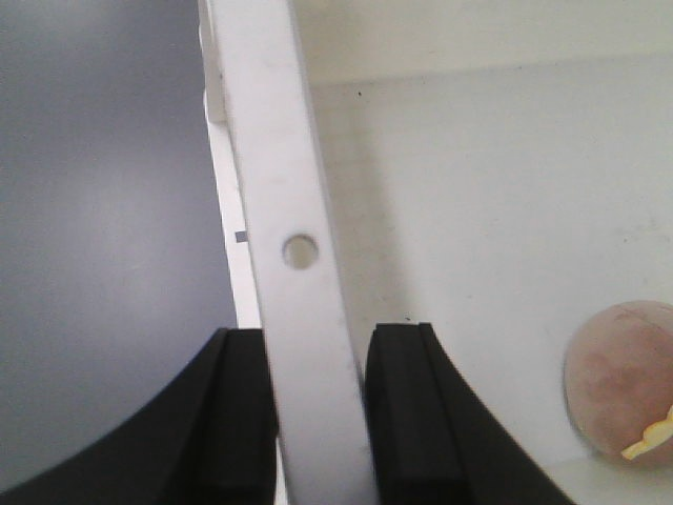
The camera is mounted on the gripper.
Between the spot at pixel x=390, y=162 and the plush at pixel x=619, y=380, which is nearer the lens? Tell me briefly. -> The plush at pixel x=619, y=380 is in front.
Now determine: the spot at pixel x=497, y=348 or the spot at pixel x=300, y=187, which is farther from the camera? Tell me briefly. -> I'd go with the spot at pixel x=497, y=348.
What's the distance to the spot at pixel x=150, y=431 from the camera position, in m? Tell me briefly. -> 0.073 m.
In this picture, how far from the camera is the spot at pixel x=329, y=455, in m? Tell me briefly. -> Roughly 0.085 m from the viewpoint.
